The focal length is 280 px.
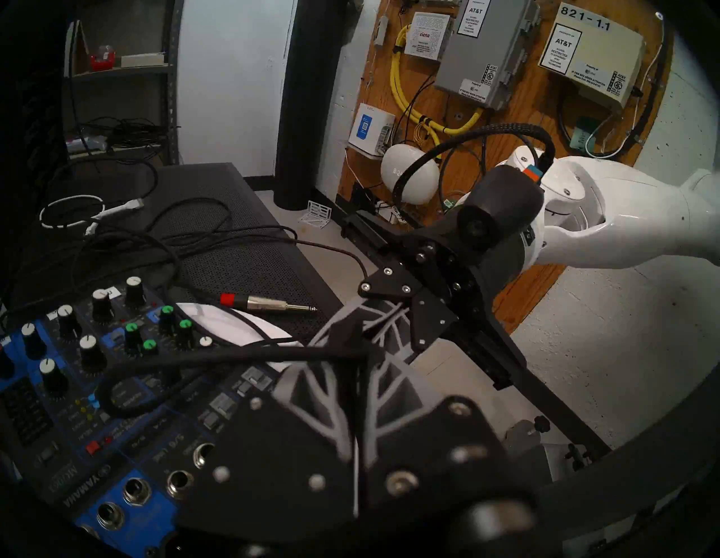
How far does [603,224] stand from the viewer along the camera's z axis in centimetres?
20.7

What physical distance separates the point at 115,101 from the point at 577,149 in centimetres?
185.5

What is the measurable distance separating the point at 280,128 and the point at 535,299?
152.6 cm

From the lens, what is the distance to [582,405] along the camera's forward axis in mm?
881

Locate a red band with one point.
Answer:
(227, 299)

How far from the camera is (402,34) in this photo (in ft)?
3.188

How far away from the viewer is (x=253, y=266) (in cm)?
30.9

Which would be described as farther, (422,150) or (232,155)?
(232,155)

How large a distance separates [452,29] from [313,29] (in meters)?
0.715

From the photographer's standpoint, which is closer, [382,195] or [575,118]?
[575,118]

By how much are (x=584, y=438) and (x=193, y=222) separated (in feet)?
4.640

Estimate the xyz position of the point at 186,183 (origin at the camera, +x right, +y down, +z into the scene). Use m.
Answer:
(-0.277, -0.152, 0.413)

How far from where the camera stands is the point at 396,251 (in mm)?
171

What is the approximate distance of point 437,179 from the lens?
1.023m

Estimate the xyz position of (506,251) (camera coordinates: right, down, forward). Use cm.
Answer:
(9.6, -1.7, 17.0)

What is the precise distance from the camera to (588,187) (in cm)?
22.6

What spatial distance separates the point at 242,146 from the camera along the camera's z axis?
1553 millimetres

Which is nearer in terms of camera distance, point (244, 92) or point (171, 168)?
point (171, 168)
